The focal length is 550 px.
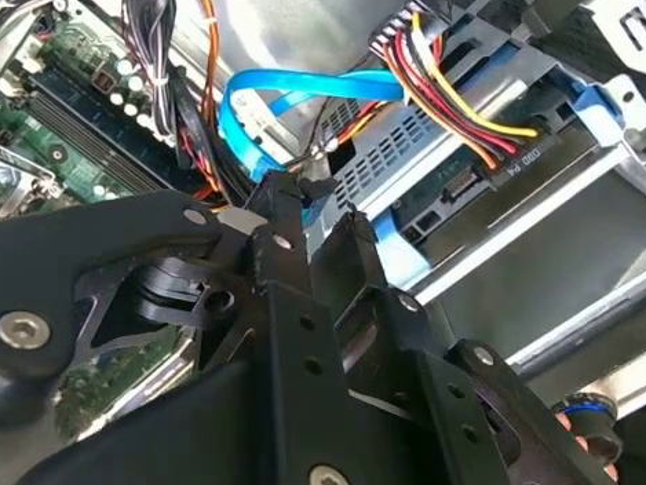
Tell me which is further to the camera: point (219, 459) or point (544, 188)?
point (544, 188)

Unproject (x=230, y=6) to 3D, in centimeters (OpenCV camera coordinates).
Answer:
(-5.0, -12.8, 29.4)

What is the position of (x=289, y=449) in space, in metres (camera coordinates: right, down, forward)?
(-0.004, 0.024, 0.064)

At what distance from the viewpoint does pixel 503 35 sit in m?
0.217

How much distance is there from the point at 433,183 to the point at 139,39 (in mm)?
135

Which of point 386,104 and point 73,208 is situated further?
point 386,104

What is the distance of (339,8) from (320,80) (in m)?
0.108

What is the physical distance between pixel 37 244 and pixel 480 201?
0.151 m

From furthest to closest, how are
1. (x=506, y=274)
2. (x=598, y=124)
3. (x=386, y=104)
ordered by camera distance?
(x=506, y=274) > (x=386, y=104) > (x=598, y=124)

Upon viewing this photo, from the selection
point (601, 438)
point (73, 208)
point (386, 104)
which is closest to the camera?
point (73, 208)

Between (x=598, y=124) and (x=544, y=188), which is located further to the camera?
(x=544, y=188)

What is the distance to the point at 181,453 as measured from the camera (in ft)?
0.211

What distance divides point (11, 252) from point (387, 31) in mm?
146

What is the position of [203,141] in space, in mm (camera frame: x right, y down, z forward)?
(-56, -47, 253)

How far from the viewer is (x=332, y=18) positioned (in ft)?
0.994

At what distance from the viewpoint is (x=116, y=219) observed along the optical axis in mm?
94

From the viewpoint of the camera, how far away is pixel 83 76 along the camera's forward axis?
29.0 centimetres

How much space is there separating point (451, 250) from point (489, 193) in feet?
0.081

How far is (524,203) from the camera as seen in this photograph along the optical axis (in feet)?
0.648

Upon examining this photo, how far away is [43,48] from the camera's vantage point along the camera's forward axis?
0.281m

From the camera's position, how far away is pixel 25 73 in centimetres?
26.9

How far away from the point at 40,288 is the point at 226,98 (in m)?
0.119

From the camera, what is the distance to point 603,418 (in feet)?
1.459
